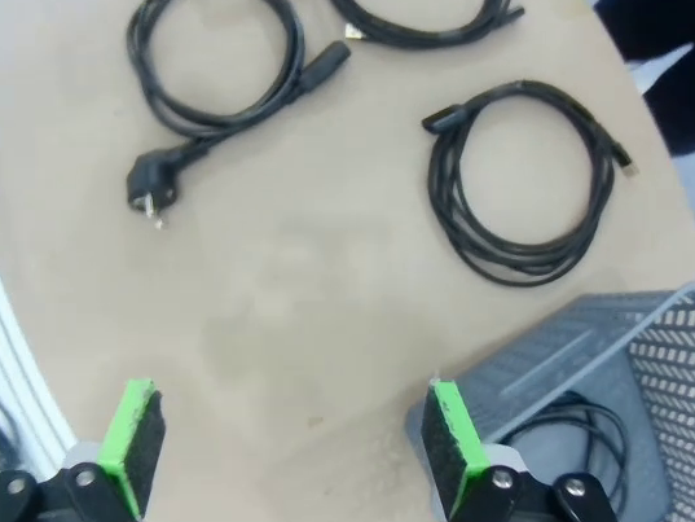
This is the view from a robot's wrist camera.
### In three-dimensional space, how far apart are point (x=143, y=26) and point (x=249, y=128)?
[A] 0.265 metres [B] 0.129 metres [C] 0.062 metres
[B]

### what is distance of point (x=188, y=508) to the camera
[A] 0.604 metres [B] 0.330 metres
[B]

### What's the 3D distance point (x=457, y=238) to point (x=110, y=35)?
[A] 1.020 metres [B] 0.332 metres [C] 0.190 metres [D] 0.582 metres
[B]

